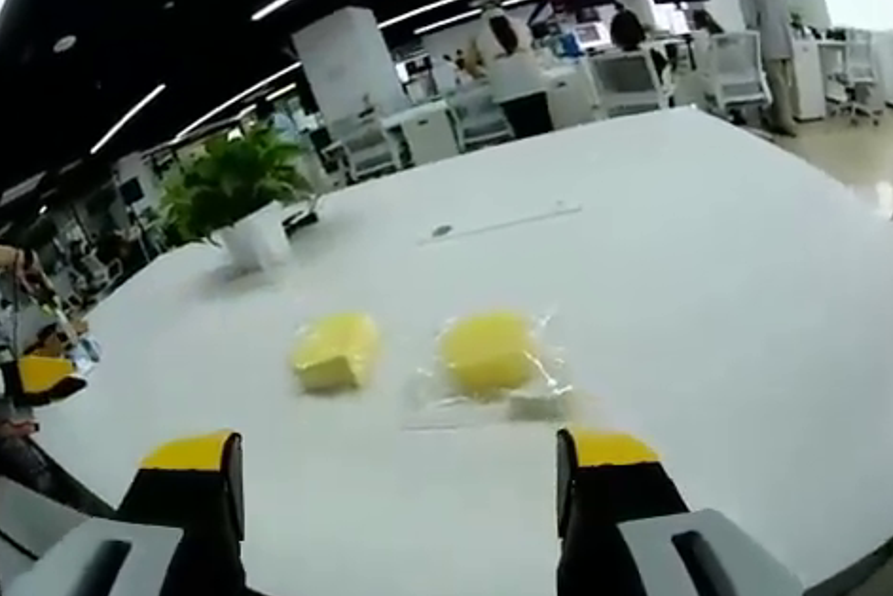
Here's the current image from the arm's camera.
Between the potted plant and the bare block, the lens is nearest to the bare block.
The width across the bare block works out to 9 centimeters.
